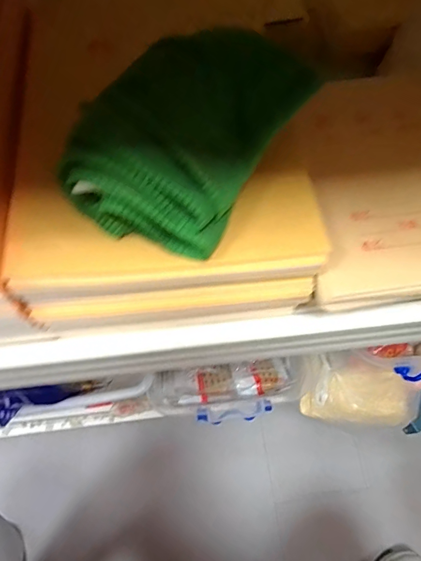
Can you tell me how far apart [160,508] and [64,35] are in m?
0.841

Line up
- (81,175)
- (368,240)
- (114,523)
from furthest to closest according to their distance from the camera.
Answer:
(114,523), (368,240), (81,175)

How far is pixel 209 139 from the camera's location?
0.676ft

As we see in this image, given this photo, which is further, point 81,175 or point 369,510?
point 369,510

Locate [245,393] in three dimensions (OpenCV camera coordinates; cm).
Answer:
(5.3, 17.3, 58.2)

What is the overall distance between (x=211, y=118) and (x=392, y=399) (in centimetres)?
58.6

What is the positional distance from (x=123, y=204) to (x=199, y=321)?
0.129m

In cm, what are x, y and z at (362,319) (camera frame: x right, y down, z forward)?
(12.3, 3.2, 30.7)

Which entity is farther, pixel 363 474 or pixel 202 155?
pixel 363 474

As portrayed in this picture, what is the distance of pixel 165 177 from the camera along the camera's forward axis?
7.50 inches

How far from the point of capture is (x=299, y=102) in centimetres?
22.2

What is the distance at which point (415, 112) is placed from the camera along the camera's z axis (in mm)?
308

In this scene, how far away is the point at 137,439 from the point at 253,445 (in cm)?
25.7

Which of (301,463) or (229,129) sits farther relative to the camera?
(301,463)

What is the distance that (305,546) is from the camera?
75.8 centimetres

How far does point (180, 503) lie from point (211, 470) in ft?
0.297

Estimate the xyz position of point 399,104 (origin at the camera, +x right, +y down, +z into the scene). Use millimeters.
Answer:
(155, -145, 312)

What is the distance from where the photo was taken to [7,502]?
0.768 m

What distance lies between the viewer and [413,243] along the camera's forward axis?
0.854 ft

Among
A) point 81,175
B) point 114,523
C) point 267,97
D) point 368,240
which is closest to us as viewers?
point 81,175

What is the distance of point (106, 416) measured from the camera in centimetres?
67.6

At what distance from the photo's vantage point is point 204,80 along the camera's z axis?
0.209 meters

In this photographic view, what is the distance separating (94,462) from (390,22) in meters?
0.892
